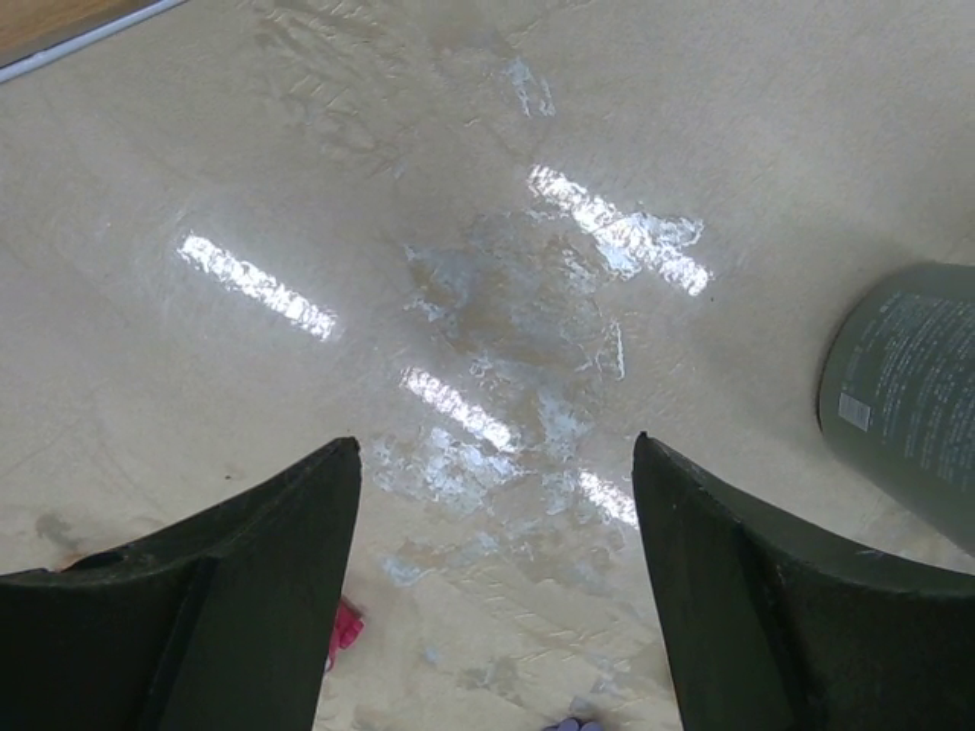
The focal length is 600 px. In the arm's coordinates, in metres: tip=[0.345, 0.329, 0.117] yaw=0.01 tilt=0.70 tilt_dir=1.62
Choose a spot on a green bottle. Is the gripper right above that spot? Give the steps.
Green bottle: at (899, 372)
Spot straight below the gripper: (504, 373)
Gap right in the image ≈ 0.132 m
Gap up in the image ≈ 0.010 m
Image right, in the arm's axes = (cos(yaw), sin(yaw)) = (cos(0.01), sin(0.01)) = (1.000, 0.010)
Image up, in the arm's axes = (-sin(yaw), cos(yaw)) = (-0.010, 1.000)
Move = gap right × image right + gap up × image up = 0.132 × (1.000, 0.010) + 0.010 × (-0.010, 1.000) = (0.132, 0.011) m
Goal = tip + move = (0.345, 0.329) + (0.132, 0.011) = (0.477, 0.340) m
Length of the move = √(0.132² + 0.011²) = 0.132 m
Lined up (within 0.02 m)? 0.132 ≥ 0.02, so no
